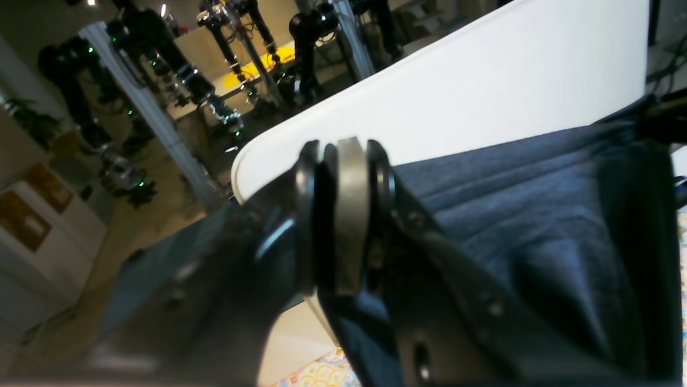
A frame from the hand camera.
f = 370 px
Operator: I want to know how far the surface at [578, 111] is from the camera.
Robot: It's roughly 650 mm from the lens.
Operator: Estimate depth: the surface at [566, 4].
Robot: The camera is 558 mm from the surface at [566, 4].
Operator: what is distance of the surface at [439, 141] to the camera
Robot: Depth: 579 mm.
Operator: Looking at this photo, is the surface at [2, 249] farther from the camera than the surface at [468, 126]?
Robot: yes
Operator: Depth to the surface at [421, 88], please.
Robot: I'd say 535 mm.
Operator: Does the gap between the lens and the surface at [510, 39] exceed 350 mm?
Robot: yes
